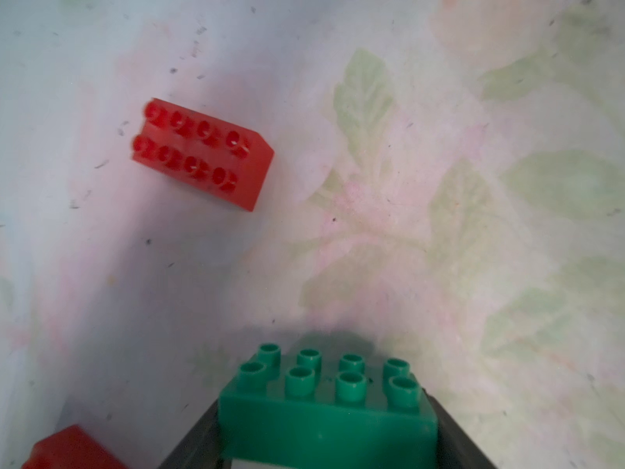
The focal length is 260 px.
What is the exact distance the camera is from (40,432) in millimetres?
156

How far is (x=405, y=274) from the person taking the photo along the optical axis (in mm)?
112

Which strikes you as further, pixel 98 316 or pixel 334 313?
pixel 98 316

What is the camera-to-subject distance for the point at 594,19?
0.345 feet

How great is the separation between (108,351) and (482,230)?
20.1cm

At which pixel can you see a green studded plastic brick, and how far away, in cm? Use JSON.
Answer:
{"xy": [327, 430], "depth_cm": 7.0}

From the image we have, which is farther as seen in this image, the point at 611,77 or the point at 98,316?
the point at 98,316

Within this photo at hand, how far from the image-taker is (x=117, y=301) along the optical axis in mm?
151

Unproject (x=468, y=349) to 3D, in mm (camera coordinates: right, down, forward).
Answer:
(64, 44, 102)

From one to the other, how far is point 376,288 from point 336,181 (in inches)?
1.95

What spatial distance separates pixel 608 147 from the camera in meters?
0.10

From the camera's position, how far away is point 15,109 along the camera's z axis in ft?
0.62

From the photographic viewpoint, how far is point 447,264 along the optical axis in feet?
0.35

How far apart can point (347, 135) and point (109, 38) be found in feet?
0.54

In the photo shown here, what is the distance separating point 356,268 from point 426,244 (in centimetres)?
3.2

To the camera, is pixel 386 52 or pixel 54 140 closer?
pixel 386 52

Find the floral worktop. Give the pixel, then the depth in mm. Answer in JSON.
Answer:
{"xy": [483, 243], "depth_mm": 106}

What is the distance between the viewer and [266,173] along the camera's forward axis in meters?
0.13

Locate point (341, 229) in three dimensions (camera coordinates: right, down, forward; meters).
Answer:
(0.014, -0.001, 0.122)
